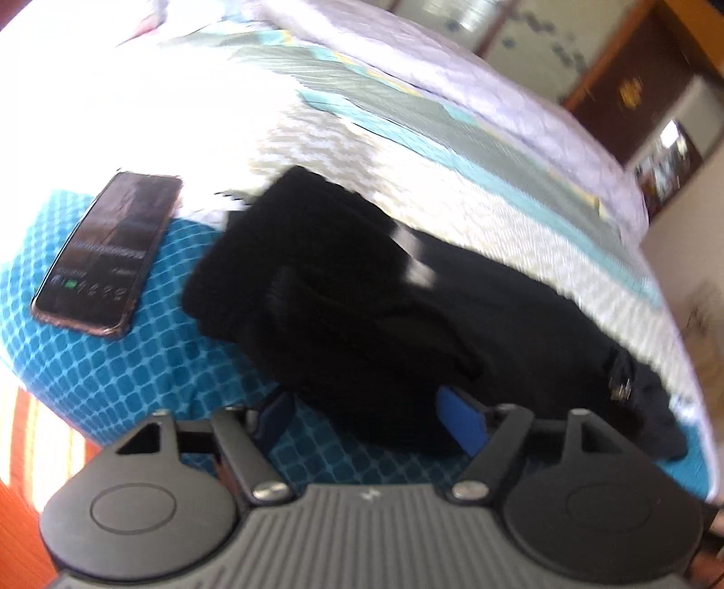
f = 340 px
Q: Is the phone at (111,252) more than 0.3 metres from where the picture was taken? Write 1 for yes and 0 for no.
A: 0
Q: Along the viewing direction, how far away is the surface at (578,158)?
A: 0.944 metres
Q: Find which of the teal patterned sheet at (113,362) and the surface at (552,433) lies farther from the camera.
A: the teal patterned sheet at (113,362)
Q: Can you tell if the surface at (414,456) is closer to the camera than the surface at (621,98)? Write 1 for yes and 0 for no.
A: 1
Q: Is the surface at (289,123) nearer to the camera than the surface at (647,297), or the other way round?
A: the surface at (289,123)
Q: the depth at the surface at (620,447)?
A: 0.065 metres
